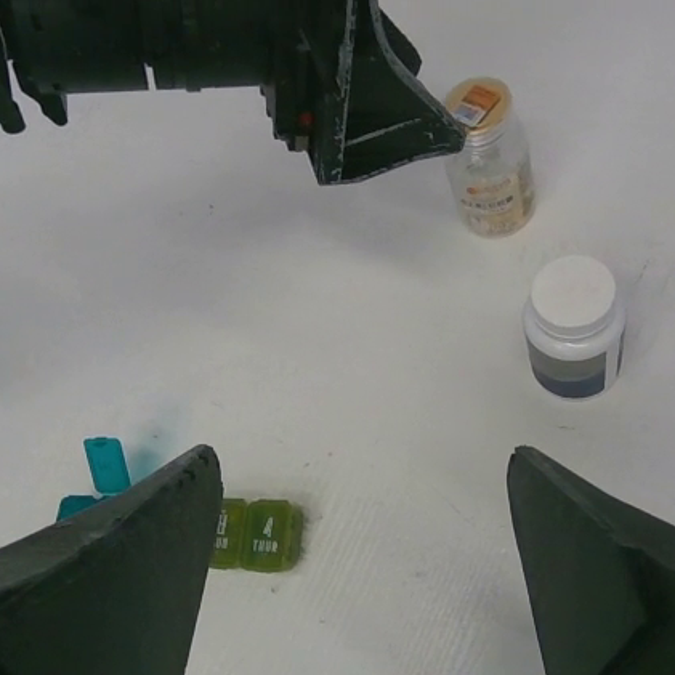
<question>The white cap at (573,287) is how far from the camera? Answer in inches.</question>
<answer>It's roughly 11.5 in from the lens.</answer>
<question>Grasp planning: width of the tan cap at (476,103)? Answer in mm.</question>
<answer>It measures about 31 mm.</answer>
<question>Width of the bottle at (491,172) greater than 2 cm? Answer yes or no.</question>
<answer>Yes.</answer>
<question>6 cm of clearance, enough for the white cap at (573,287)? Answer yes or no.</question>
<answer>Yes.</answer>
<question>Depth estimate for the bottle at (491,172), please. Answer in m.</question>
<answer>I'd say 0.359 m.</answer>
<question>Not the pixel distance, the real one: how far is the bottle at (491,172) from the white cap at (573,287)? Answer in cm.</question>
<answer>Roughly 10.5 cm.</answer>
